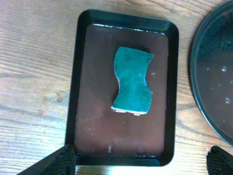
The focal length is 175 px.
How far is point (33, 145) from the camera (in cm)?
30.8
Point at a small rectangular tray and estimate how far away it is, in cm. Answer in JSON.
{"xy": [74, 77], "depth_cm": 31.1}
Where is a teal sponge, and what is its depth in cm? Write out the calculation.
Location: (132, 79)
Edge pixels: (131, 113), (134, 48)
Size in the image = sqrt((134 - 131)^2 + (113 - 48)^2) = 65 px
Actual size: about 11.7 cm
Distance from the camera = focal length * actual size / size in the image = 175 * 11.7 / 65 = 31.5 cm
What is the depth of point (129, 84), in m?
0.315
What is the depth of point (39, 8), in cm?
32.9
